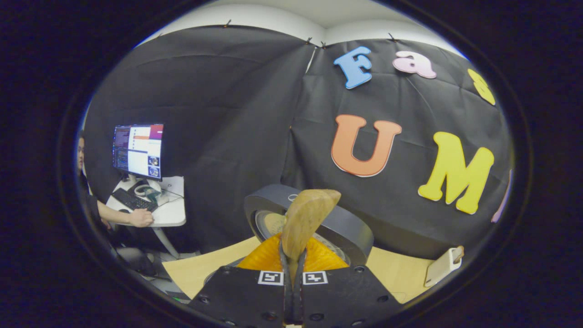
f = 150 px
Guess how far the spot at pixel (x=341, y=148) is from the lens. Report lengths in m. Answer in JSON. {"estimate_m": 0.706}
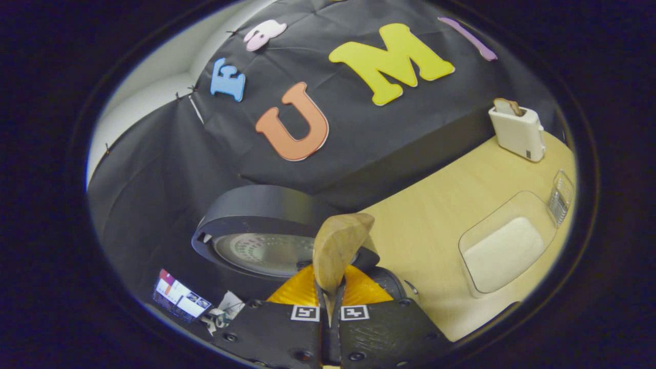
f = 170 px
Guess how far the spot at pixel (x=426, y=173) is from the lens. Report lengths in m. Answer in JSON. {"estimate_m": 0.589}
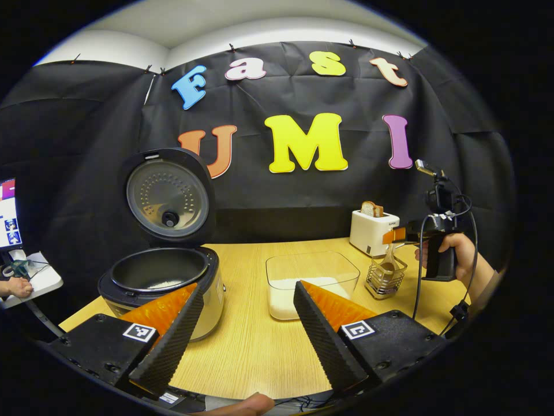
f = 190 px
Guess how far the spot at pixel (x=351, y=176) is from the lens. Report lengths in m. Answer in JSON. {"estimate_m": 0.712}
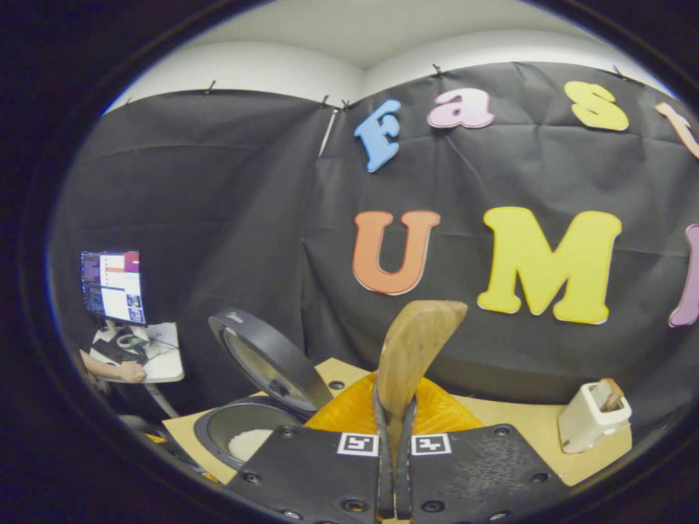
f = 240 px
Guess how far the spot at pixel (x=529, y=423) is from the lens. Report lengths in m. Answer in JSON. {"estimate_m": 0.353}
